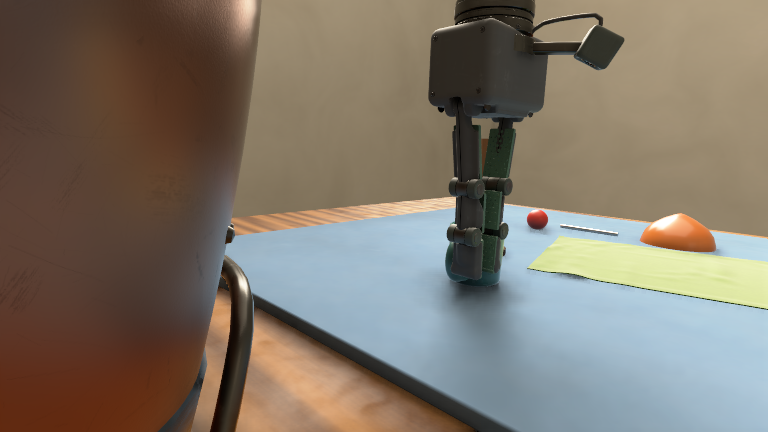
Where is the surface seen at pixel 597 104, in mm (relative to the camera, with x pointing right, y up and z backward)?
(1248, 652, -2486)

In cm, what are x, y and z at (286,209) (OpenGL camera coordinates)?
(-42.3, 2.8, -184.6)

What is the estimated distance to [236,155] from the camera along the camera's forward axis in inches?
6.10

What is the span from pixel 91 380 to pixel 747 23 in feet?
9.08

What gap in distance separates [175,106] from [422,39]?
241.6 cm

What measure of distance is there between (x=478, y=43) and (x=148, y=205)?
10.57 inches

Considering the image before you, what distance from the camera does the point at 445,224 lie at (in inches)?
30.48

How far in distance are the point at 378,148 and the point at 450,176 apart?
664mm

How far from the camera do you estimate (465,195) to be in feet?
1.14

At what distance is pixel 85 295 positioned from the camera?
8.7cm

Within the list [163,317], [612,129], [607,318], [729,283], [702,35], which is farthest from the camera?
[612,129]

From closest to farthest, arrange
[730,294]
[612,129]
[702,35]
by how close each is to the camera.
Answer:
[730,294], [702,35], [612,129]

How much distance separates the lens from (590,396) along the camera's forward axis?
0.782 ft

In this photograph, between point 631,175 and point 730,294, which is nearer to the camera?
point 730,294

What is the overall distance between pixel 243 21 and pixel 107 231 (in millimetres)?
84

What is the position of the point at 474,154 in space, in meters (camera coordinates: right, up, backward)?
(0.072, 0.049, -0.338)

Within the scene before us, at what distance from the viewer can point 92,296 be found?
0.292 ft

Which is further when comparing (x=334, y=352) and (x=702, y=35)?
(x=702, y=35)

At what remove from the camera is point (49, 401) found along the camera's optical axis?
8.3cm

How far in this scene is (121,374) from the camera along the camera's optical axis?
0.10 m

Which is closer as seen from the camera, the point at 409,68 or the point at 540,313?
the point at 540,313

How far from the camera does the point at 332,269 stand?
466 mm

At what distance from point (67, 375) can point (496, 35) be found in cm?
30.4
